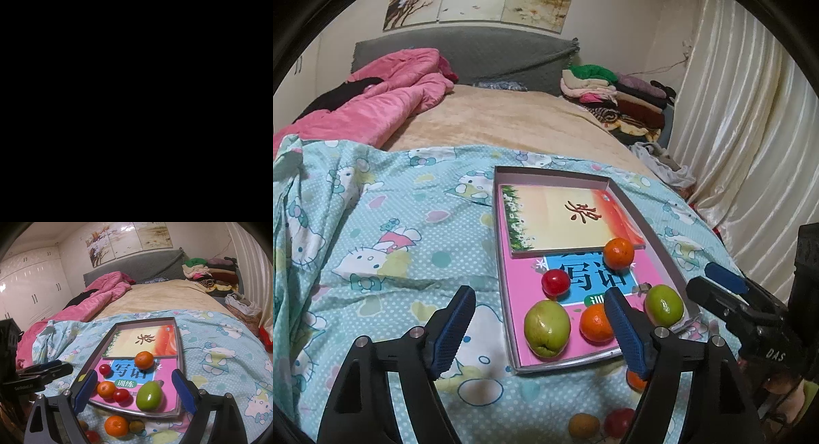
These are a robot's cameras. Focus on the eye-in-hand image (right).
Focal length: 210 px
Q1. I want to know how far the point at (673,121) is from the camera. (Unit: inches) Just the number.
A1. 53.0

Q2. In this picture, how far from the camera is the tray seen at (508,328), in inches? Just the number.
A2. 6.1

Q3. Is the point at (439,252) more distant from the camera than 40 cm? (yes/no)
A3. no

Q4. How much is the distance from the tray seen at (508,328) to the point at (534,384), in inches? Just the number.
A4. 2.0

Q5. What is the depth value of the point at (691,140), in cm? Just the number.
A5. 130.6

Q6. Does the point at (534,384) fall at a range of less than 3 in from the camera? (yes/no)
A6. no

